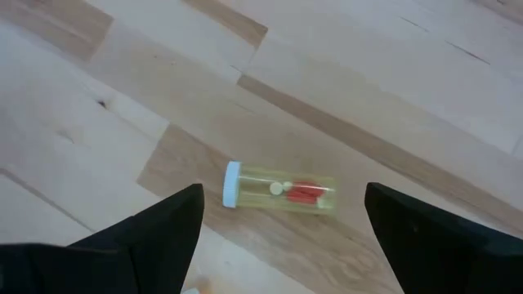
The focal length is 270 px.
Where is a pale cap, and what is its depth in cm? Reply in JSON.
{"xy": [232, 184], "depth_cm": 15.1}
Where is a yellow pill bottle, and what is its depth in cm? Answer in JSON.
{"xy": [279, 189], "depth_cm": 16.9}
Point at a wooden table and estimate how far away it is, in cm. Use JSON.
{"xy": [393, 73], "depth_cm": 17.0}
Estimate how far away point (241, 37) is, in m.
0.179
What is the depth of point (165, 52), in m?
0.183
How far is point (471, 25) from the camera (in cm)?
16.9
